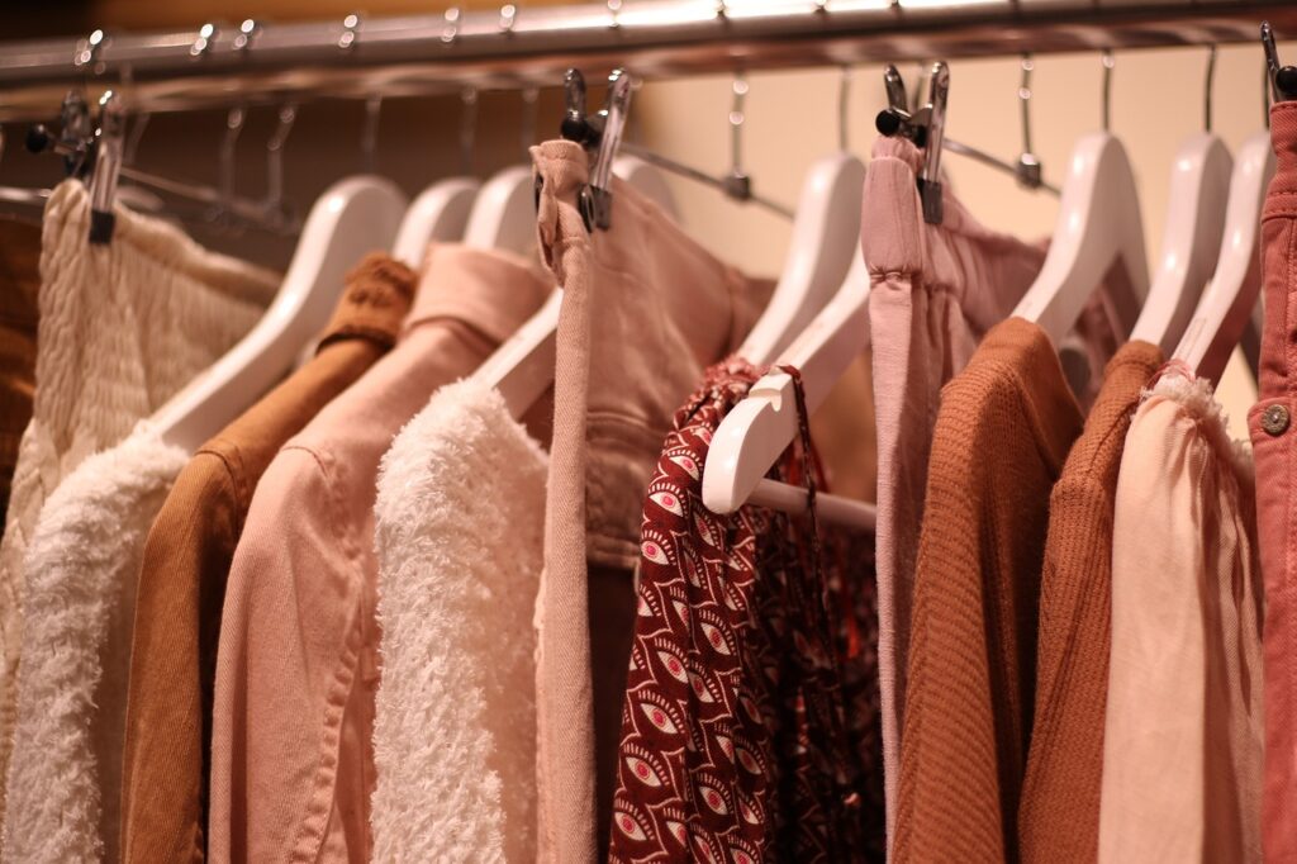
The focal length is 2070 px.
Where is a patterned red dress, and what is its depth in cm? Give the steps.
Position in the image: (746, 670)
Opposite edges: (726, 364), (761, 858)
Size in pixels = sqrt((761 - 726)^2 + (858 - 364)^2) = 495 px
Physical size: about 22.6 cm
Depth = focal length * physical size / size in pixels = 2070 * 22.6 / 495 = 94.5 cm
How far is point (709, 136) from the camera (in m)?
1.602
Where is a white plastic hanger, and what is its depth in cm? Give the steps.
Position in the image: (290, 309)
Opposite edges: (179, 444), (389, 181)
Size in pixels = sqrt((389 - 179)^2 + (444 - 181)^2) = 337 px
Physical size: about 19.8 cm
Depth = focal length * physical size / size in pixels = 2070 * 19.8 / 337 = 121.6 cm
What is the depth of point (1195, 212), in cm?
104.9
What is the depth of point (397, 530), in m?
0.938
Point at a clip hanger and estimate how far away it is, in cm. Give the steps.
Position in the image: (597, 141)
Opposite edges: (597, 227), (612, 70)
Size in pixels = sqrt((612 - 597)^2 + (227 - 70)^2) = 158 px
Physical size: about 7.8 cm
Depth = focal length * physical size / size in pixels = 2070 * 7.8 / 158 = 102.2 cm
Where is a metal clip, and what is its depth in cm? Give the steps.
Position in the image: (934, 145)
Opposite edges: (929, 223), (940, 61)
Size in pixels = sqrt((940 - 929)^2 + (223 - 61)^2) = 162 px
Physical size: about 7.8 cm
Depth = focal length * physical size / size in pixels = 2070 * 7.8 / 162 = 99.7 cm
